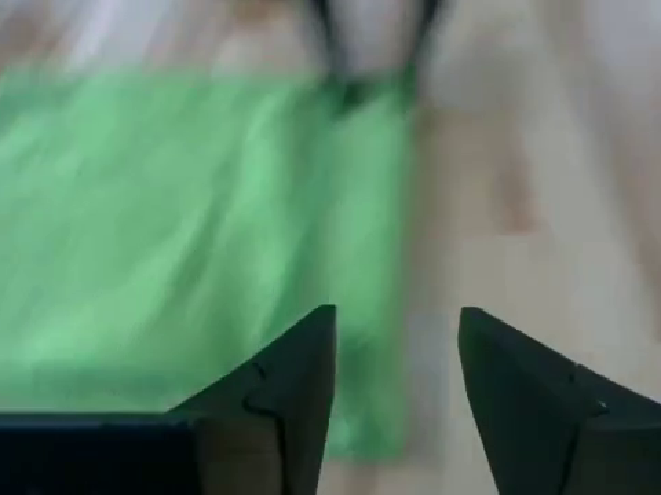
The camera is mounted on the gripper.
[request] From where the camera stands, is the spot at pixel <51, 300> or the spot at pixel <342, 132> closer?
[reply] The spot at pixel <51, 300>.
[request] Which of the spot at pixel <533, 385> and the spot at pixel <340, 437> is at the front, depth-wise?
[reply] The spot at pixel <533, 385>.
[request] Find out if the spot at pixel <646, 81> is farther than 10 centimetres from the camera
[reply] Yes.
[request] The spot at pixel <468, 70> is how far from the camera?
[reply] 26 centimetres.
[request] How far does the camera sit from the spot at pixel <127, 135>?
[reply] 25 centimetres.
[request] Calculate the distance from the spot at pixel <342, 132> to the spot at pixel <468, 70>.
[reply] 9 centimetres.
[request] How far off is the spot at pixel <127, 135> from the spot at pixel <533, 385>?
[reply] 25 centimetres.
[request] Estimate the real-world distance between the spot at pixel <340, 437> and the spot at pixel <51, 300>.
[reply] 14 centimetres.
